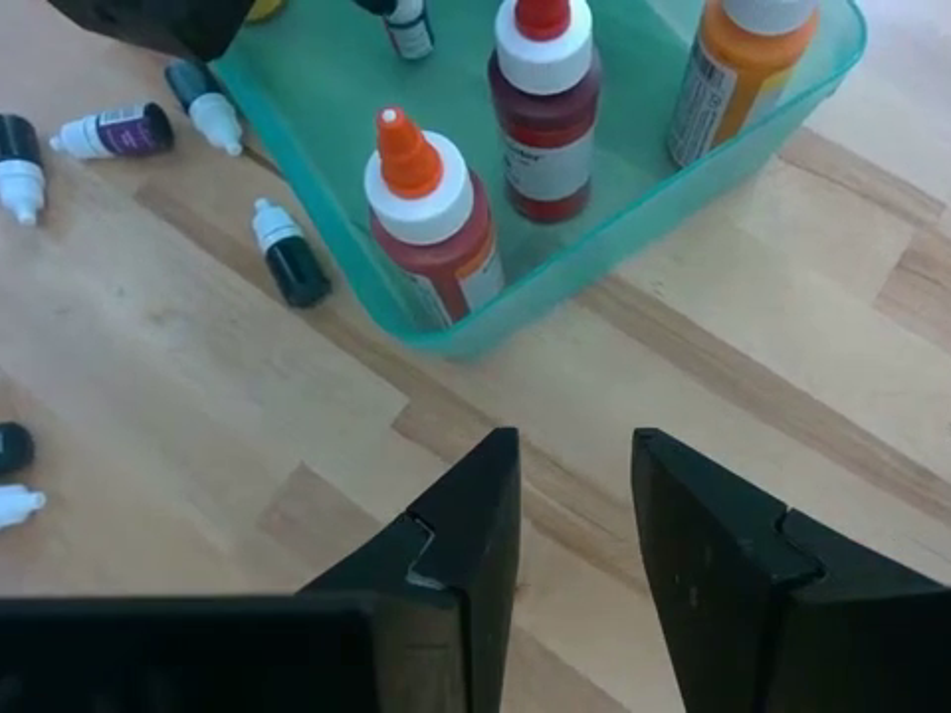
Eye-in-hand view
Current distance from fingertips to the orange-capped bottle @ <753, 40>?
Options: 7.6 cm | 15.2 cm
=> 15.2 cm
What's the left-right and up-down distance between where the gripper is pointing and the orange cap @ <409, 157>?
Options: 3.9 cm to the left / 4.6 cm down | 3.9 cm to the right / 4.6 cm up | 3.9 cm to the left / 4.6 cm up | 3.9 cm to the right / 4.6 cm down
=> 3.9 cm to the left / 4.6 cm up
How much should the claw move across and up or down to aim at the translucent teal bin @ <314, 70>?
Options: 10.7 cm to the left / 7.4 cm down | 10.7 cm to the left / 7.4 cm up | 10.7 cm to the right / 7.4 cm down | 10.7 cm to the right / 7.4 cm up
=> 10.7 cm to the left / 7.4 cm up
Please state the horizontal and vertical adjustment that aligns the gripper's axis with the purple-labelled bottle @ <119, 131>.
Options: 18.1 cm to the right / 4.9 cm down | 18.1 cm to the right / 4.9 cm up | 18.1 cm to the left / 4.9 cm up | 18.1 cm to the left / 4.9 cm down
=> 18.1 cm to the left / 4.9 cm up
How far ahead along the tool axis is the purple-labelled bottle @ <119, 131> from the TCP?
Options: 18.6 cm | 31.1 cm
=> 18.6 cm
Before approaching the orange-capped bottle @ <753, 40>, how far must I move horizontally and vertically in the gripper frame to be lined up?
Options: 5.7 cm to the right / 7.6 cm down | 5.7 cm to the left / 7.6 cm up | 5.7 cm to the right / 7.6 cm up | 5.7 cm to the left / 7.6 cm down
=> 5.7 cm to the right / 7.6 cm up
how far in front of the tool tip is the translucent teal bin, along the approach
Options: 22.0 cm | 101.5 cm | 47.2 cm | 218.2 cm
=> 22.0 cm
